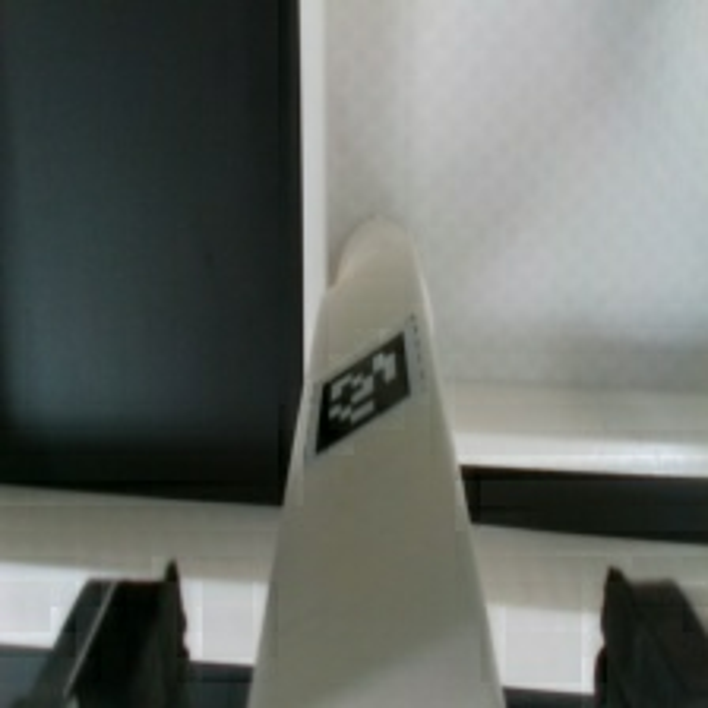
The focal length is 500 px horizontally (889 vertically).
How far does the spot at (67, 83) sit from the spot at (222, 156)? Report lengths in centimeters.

5.5 cm

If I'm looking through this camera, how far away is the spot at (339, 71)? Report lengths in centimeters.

17.2 cm

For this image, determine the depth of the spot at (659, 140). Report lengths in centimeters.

17.5 cm

